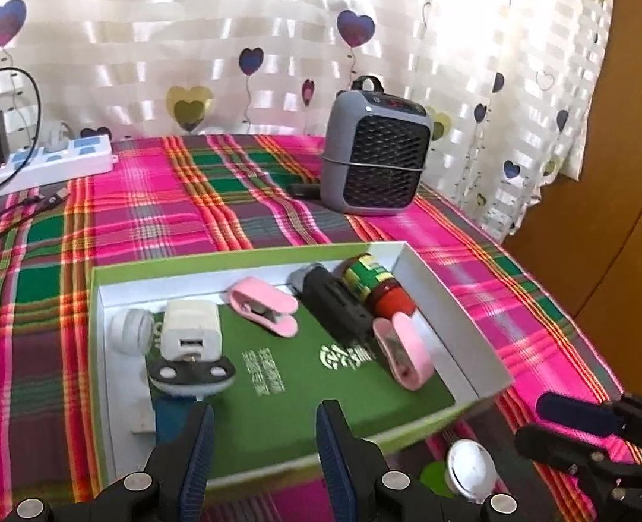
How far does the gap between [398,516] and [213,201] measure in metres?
0.34

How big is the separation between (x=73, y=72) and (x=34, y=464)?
1.488 ft

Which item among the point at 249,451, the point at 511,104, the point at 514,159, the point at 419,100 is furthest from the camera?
the point at 514,159

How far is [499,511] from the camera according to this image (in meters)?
0.06

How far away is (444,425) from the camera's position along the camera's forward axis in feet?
0.63

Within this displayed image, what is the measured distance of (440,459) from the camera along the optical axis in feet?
0.62

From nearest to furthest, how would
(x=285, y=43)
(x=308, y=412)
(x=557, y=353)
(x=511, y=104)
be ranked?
(x=308, y=412) < (x=557, y=353) < (x=285, y=43) < (x=511, y=104)

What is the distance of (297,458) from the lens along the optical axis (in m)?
0.17

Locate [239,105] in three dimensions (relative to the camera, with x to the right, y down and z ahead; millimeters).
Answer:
(-115, -241, 516)

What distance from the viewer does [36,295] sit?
8.00 inches

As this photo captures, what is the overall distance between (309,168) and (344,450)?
0.43 meters

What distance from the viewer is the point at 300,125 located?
1.934 feet

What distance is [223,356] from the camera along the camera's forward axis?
0.636 feet

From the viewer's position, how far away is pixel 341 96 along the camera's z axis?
0.33 m

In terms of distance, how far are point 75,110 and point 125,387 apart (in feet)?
1.36

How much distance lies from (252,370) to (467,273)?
26.1cm

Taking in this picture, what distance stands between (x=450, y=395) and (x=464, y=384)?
0.02 m

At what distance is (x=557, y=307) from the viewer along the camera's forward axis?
0.38m

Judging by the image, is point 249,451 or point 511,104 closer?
point 249,451

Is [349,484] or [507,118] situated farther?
[507,118]

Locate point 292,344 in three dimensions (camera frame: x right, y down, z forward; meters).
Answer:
(-0.018, 0.053, 0.229)

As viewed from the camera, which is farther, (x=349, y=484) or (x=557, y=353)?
(x=557, y=353)

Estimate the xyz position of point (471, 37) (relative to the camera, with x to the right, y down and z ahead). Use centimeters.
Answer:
(31.4, -44.9, 58.8)
